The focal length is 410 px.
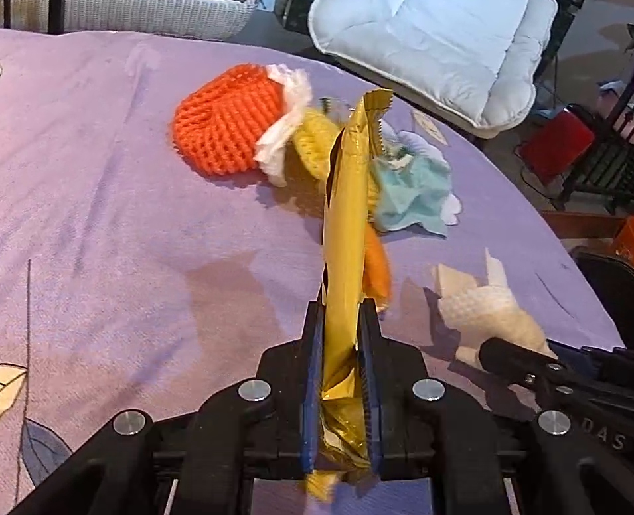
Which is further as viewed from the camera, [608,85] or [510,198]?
[608,85]

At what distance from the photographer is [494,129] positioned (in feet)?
3.473

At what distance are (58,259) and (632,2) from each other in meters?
3.008

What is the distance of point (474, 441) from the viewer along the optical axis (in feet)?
0.211

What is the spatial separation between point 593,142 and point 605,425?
60.62 inches

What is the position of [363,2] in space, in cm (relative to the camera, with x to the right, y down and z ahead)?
(14.7, -84.4, 115.9)

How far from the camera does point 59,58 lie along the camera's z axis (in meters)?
0.300

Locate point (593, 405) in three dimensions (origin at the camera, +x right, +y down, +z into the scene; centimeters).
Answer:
(10.2, 6.0, 12.2)

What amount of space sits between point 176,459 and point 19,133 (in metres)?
0.291

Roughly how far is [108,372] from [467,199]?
30.8 cm

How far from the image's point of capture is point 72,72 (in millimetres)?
294

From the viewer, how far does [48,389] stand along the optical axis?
15.1 centimetres

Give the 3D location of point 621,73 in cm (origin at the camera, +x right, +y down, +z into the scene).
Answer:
(190.7, -109.8, 182.4)

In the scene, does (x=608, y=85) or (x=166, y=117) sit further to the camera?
(x=608, y=85)

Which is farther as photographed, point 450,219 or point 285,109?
point 450,219

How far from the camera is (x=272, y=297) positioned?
0.230 meters

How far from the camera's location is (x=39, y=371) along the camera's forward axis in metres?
0.154

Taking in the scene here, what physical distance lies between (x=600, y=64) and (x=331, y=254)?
2895mm

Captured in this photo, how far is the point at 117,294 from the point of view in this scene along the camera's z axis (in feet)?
0.648

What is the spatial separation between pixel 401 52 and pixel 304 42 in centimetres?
100.5

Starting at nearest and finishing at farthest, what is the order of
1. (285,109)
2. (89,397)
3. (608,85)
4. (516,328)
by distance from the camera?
(89,397) → (516,328) → (285,109) → (608,85)

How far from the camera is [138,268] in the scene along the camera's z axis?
0.212 m

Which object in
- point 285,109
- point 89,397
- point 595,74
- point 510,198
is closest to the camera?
point 89,397
